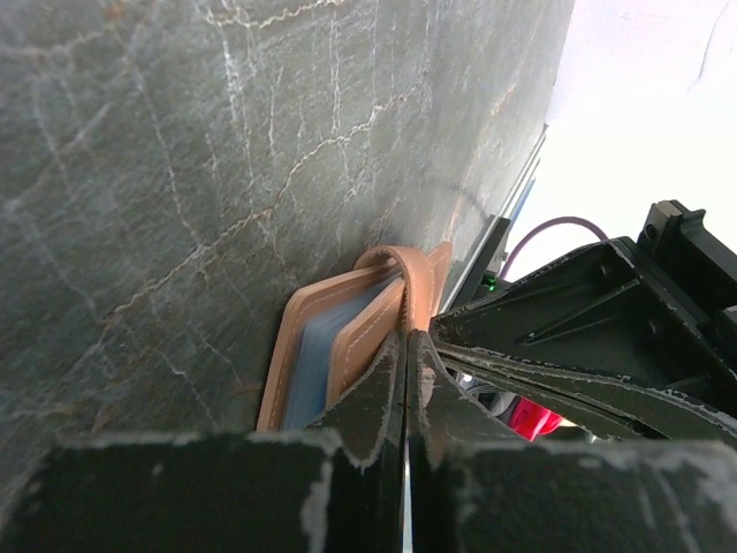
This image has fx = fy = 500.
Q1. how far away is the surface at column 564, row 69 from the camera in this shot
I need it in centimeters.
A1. about 53.7 centimeters

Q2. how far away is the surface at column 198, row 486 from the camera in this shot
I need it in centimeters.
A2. about 3.2 centimeters

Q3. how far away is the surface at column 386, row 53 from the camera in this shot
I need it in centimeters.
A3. about 13.0 centimeters

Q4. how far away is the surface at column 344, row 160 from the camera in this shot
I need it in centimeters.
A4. about 12.8 centimeters

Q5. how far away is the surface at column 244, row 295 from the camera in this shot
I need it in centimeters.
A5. about 10.7 centimeters

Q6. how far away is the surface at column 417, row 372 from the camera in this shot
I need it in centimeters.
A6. about 10.5 centimeters

